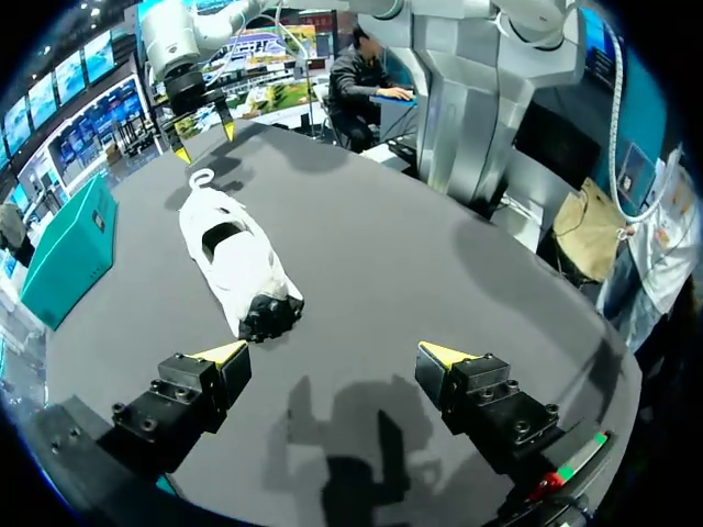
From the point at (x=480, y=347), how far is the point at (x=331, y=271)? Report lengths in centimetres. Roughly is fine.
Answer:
21 cm
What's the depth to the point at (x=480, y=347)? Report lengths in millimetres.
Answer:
225 mm
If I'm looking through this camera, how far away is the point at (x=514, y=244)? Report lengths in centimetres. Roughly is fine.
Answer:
33 cm
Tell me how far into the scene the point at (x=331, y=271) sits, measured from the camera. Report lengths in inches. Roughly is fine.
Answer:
12 in
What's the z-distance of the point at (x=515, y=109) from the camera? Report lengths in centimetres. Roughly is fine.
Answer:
40 cm
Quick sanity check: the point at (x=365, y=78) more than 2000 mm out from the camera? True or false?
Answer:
false
